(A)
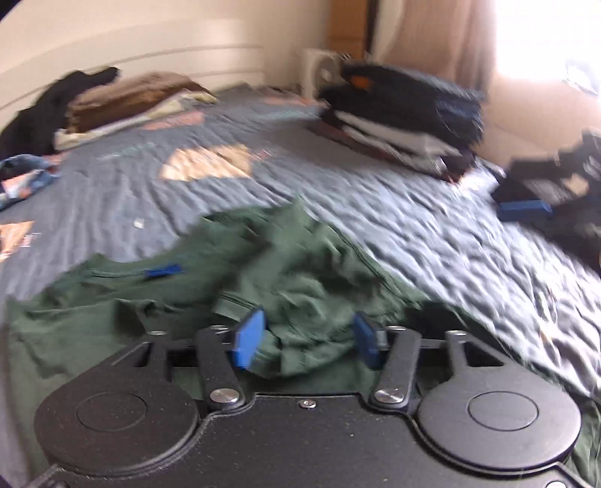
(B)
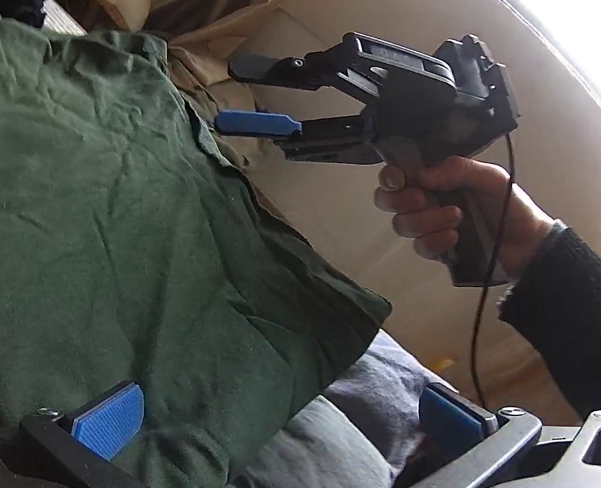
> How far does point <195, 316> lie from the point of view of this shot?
7.8in.
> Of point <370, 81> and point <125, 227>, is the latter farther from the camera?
No.
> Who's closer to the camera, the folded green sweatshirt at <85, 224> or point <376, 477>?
The folded green sweatshirt at <85, 224>.
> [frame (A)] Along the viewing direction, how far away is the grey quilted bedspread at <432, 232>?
15.0in.
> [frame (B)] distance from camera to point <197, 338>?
7.4in.
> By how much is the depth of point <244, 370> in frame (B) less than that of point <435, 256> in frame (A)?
6.0in.
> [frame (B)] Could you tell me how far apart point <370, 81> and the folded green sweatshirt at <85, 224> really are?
7.4in.
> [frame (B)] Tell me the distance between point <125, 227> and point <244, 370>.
3.7in.
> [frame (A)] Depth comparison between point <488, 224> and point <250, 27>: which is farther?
Point <250, 27>.
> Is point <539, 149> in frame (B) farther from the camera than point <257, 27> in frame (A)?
No.
